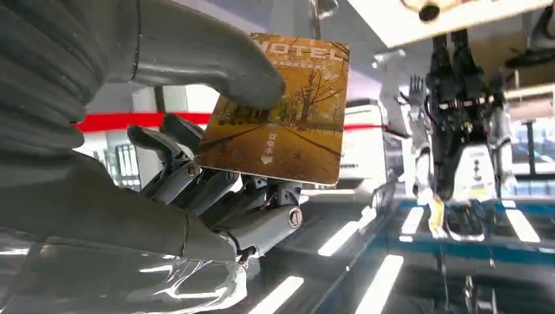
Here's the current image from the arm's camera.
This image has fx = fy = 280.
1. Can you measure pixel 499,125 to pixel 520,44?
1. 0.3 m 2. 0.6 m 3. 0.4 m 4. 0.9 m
2. 0.6 m
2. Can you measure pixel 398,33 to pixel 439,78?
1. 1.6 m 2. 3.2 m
1. 1.6 m
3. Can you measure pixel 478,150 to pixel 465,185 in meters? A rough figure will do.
0.2 m
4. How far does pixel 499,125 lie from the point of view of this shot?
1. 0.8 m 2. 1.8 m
2. 1.8 m
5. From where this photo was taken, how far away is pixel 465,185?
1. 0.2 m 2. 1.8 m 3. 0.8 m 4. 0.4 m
2. 1.8 m
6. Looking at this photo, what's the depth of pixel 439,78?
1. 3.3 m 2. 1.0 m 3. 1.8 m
3. 1.8 m
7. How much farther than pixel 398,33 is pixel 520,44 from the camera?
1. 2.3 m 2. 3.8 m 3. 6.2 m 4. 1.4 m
4. 1.4 m
